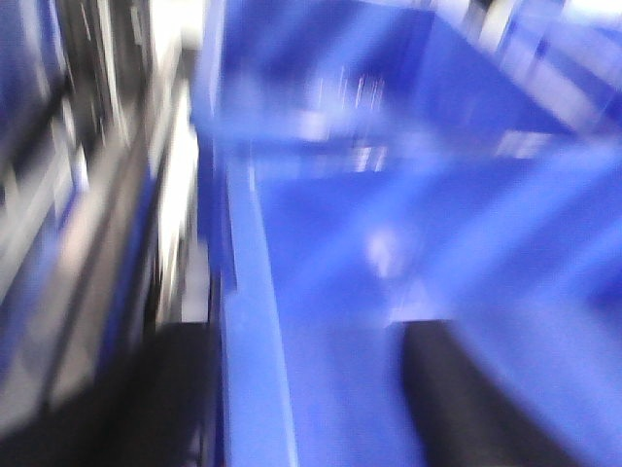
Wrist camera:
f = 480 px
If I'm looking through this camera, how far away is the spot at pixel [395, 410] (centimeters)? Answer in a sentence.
The spot at pixel [395, 410] sits 35.1cm from the camera.
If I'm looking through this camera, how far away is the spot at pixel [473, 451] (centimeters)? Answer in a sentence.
The spot at pixel [473, 451] sits 7.2cm from the camera.
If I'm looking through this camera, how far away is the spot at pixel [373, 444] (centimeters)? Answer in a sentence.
The spot at pixel [373, 444] sits 33.0cm from the camera.
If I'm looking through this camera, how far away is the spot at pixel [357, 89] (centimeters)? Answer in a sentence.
The spot at pixel [357, 89] sits 78.1cm from the camera.
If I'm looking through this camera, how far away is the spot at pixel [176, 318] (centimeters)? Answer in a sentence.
The spot at pixel [176, 318] sits 38.8cm from the camera.
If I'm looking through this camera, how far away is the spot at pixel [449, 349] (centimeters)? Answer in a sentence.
The spot at pixel [449, 349] sits 9.8cm from the camera.
